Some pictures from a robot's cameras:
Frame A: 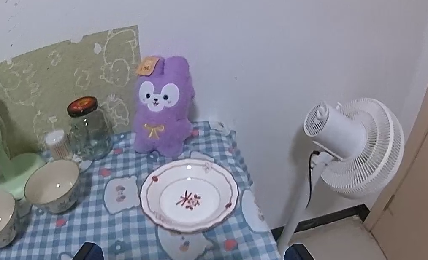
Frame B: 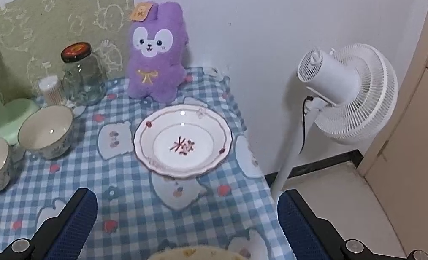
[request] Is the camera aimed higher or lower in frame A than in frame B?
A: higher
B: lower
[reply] A: higher
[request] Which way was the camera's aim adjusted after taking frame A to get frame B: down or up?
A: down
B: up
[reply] A: down
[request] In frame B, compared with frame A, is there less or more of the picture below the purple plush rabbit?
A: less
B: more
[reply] B: more
